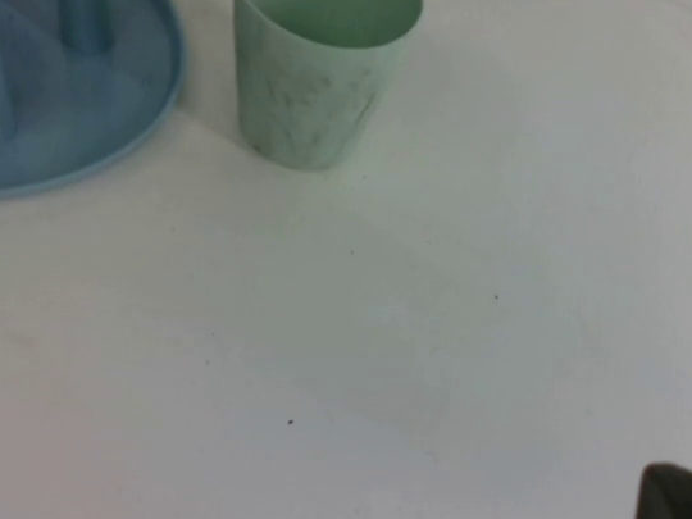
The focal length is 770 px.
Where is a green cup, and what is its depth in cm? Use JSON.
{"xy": [318, 49], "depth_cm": 29.4}
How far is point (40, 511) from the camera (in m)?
0.267
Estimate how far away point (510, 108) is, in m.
0.435
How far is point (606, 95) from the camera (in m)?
0.462
